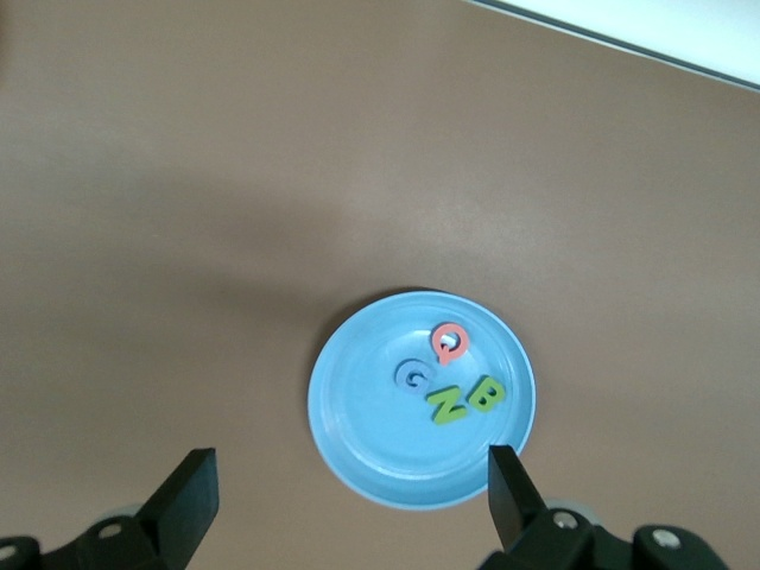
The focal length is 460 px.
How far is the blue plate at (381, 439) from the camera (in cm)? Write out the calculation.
Actual span: about 19.9 cm
Edge pixels: (343, 481), (497, 317)
Apparent span = sqrt((497 - 343)^2 + (481 - 317)^2) = 225 px
Depth = focal length * actual span / apparent span = 460 * 19.9 / 225 = 40.7 cm
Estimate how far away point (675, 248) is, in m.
0.415
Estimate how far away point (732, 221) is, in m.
0.414
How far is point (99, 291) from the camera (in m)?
0.403
